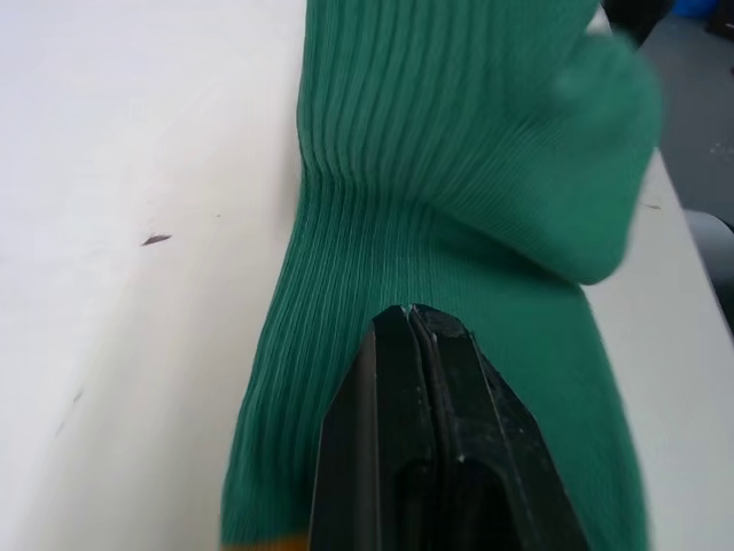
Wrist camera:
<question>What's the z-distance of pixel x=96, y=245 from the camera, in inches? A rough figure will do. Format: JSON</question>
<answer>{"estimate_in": 5}</answer>
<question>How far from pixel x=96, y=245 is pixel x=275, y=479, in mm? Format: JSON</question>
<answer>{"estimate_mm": 84}</answer>
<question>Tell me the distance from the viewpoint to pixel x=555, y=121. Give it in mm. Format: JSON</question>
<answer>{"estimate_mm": 105}</answer>
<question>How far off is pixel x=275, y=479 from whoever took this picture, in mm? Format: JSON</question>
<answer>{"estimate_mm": 74}</answer>
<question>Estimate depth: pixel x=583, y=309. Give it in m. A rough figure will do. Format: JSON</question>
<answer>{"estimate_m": 0.11}</answer>
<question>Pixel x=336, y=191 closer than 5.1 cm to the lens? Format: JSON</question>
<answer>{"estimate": false}</answer>
